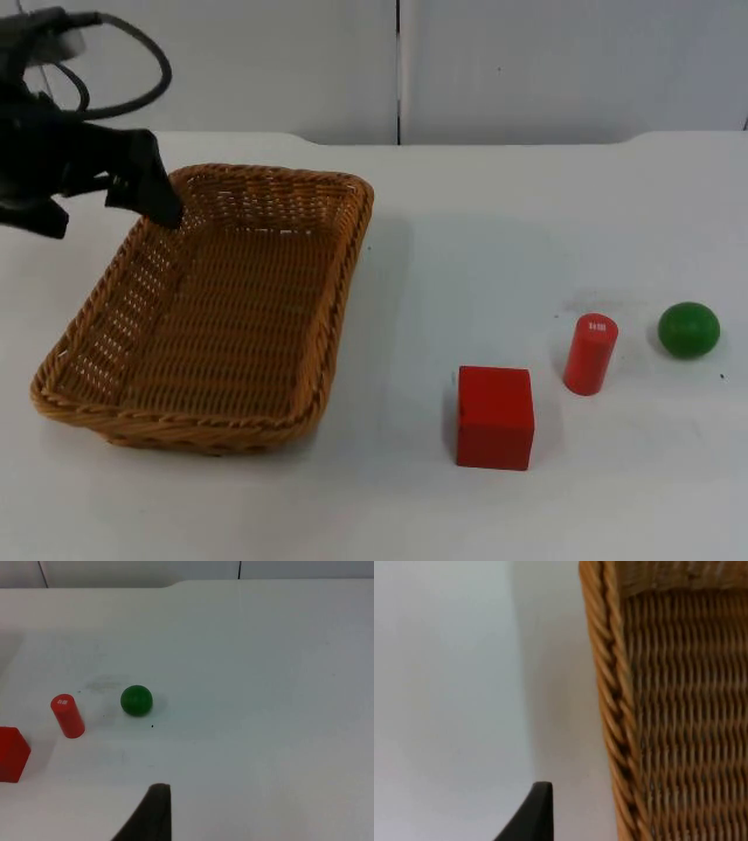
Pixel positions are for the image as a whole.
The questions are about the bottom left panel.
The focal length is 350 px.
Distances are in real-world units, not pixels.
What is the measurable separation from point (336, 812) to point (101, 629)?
0.464m

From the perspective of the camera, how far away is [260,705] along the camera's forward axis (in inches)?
20.05

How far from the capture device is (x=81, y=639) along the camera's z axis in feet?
1.988

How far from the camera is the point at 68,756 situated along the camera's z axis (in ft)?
1.491

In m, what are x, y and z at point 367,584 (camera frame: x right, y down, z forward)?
(0.359, -0.253, 0.714)

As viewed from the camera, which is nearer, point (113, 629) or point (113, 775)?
point (113, 775)

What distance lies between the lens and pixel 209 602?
67.8cm

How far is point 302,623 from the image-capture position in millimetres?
633

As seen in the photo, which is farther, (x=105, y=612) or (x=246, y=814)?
(x=105, y=612)

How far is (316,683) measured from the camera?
21.11 inches

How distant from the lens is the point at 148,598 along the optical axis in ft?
2.255

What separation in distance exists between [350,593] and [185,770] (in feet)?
1.655

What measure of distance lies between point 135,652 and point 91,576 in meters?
0.250

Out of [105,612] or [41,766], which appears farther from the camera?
[105,612]

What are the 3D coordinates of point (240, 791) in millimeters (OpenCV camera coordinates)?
(63, 95, 421)

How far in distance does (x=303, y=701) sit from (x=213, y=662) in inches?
5.95

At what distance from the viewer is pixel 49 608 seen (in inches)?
26.20

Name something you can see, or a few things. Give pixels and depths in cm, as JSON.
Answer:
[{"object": "cylinder", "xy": [68, 717], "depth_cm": 44.1}]
